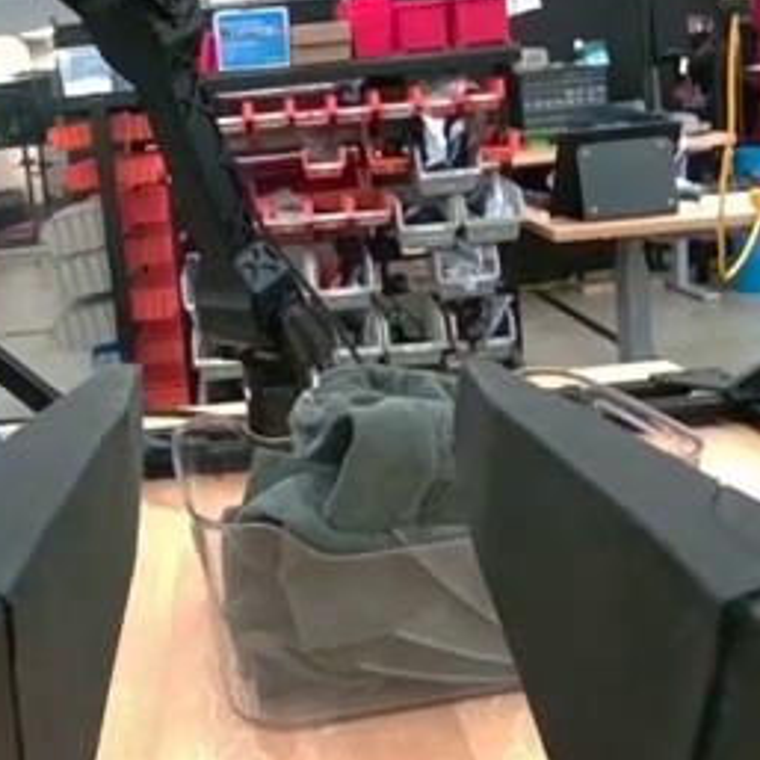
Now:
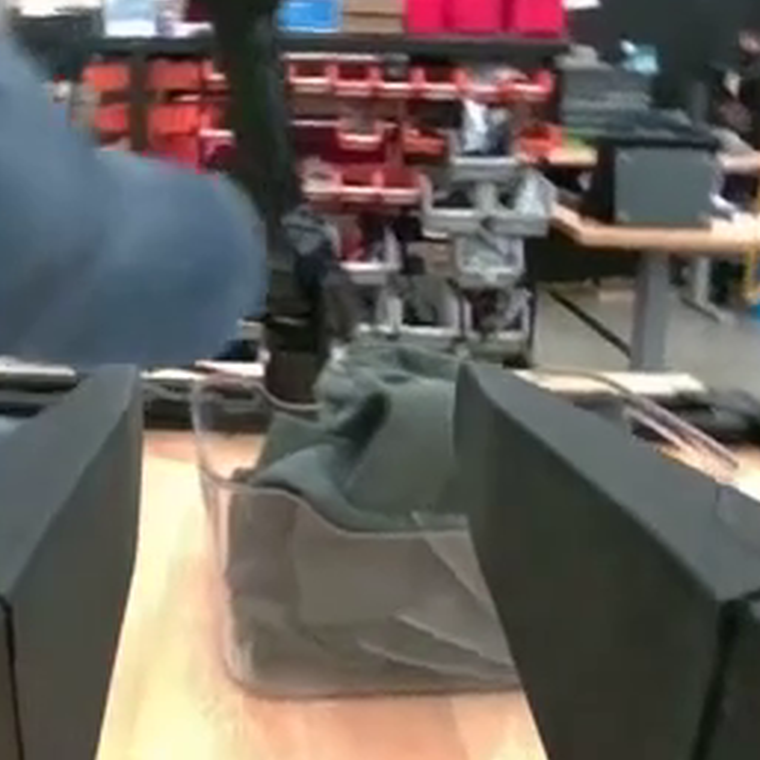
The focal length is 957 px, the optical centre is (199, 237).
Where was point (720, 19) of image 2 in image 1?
[663, 6]
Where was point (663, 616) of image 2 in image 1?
on the gripper
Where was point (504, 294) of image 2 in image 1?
[486, 301]
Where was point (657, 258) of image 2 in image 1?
[632, 246]
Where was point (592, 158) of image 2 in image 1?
[554, 157]
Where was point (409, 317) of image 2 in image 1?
[397, 336]
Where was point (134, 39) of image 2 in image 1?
[92, 97]
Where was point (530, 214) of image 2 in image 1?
[501, 219]
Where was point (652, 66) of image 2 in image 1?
[603, 60]
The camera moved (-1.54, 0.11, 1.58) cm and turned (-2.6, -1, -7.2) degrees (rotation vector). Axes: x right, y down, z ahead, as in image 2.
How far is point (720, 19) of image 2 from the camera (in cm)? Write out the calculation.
In image 1: (663, 6)
Lens distortion: small
Without the rotation = (663, 6) rotated by (2.6, 1, 7.2) degrees = (718, 20)
Parallax in x = 718 - 720 = -2 px, too small to triangulate
Depth ~ 467.3 cm
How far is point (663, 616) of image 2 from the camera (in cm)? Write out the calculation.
In image 1: it moves with the camera, so can't triangulate
Depth ~ 6.4 cm
